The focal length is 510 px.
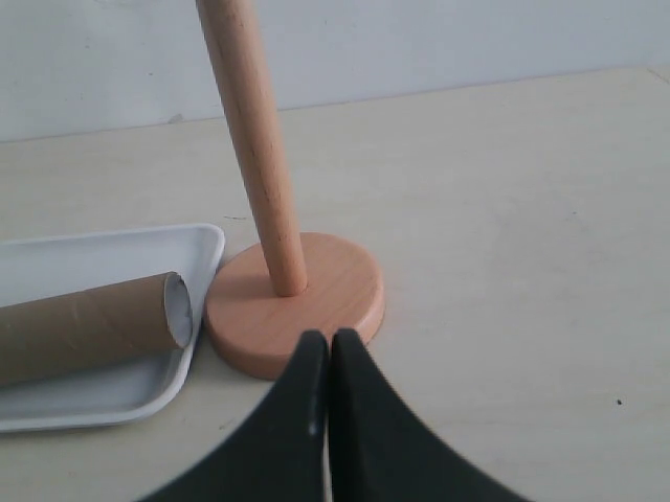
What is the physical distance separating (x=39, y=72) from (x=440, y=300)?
56.7 centimetres

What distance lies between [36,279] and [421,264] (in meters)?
0.321

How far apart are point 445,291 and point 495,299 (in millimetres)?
35

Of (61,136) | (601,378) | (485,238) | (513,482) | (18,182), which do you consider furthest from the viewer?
(61,136)

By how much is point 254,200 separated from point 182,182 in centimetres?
27.2

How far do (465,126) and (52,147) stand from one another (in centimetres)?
51.5

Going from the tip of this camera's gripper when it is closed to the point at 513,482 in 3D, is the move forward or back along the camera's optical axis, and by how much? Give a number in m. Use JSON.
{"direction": "forward", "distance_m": 0.139}

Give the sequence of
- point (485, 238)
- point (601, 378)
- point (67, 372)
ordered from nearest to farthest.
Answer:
point (601, 378)
point (67, 372)
point (485, 238)

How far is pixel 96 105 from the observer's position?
0.664 m

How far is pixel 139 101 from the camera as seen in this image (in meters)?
0.663

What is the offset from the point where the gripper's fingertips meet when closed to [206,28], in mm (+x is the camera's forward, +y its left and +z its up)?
(117, 57, 124)

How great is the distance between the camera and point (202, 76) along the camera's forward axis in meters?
0.644

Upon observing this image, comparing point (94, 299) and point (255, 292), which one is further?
point (255, 292)

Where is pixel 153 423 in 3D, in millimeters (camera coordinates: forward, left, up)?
(315, 109, -117)

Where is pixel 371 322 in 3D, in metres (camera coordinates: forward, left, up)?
(0.339, -0.025, -0.061)

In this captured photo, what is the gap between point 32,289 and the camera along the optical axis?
42.9 cm

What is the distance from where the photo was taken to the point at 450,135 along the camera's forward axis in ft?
1.848

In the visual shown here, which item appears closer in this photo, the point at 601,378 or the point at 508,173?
the point at 601,378

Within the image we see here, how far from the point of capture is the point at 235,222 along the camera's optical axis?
47.7cm

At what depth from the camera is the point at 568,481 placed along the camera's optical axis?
25.6cm

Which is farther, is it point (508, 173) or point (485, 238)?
point (508, 173)

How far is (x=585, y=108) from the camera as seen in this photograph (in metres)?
0.574

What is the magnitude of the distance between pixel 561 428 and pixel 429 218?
20.7 centimetres

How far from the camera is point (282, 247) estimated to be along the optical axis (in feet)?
1.079

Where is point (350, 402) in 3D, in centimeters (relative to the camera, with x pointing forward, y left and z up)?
(8.6, -0.3, -2.9)

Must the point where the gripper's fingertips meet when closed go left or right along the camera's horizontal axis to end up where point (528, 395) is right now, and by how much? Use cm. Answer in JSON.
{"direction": "right", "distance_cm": 11.2}

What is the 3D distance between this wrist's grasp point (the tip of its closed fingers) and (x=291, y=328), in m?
0.214
